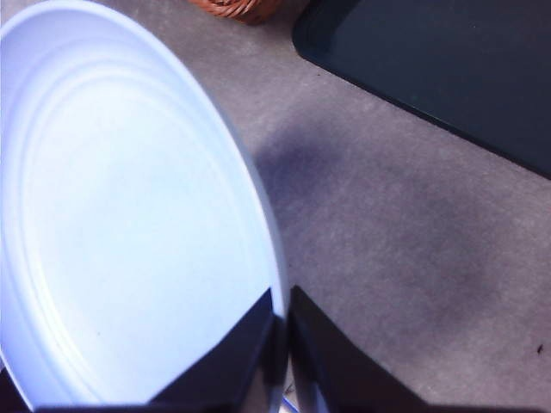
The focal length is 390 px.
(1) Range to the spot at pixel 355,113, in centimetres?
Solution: 31.4 centimetres.
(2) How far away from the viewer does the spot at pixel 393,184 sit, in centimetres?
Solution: I'd estimate 29.0 centimetres.
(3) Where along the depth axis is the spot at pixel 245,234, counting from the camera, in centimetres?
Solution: About 12.7 centimetres.
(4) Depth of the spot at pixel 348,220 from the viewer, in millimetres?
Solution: 294 millimetres from the camera.
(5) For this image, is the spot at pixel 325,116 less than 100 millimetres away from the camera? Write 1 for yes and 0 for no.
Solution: 0
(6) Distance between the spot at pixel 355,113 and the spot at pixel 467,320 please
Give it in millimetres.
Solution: Around 172 millimetres, point to point.
